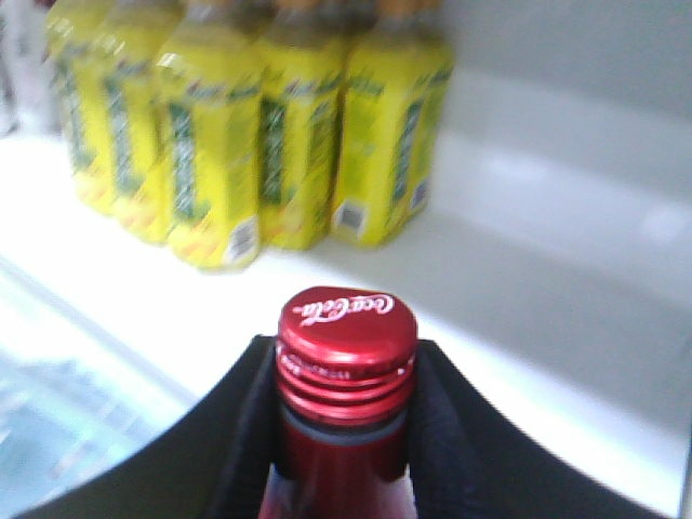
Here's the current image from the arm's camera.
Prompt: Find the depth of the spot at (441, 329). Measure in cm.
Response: 39.7

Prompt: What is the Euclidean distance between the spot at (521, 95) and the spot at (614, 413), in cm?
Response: 26.8

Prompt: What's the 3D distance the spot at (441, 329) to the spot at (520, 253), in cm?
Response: 15.4

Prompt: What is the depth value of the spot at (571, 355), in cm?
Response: 38.8

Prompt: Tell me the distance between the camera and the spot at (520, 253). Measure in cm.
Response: 50.7

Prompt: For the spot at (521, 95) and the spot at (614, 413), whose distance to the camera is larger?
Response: spot at (521, 95)

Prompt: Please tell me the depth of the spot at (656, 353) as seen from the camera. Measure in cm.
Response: 40.2

